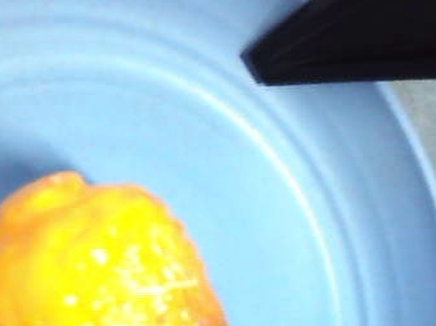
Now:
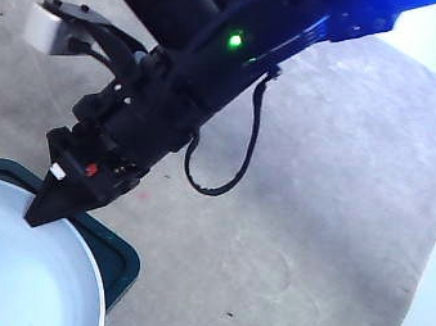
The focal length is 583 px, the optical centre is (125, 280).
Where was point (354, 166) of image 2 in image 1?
out of view
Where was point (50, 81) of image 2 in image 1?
out of view
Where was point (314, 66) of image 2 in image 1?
out of view
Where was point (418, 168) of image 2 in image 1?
out of view
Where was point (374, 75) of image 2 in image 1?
out of view
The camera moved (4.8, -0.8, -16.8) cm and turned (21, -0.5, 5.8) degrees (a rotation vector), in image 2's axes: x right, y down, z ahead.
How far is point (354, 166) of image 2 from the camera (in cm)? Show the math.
Match in image 1: out of view, so can't triangulate
Depth by eye ≈ 63.5 cm
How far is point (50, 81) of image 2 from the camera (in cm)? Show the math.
Match in image 1: out of view, so can't triangulate
Depth by eye ≈ 58.9 cm
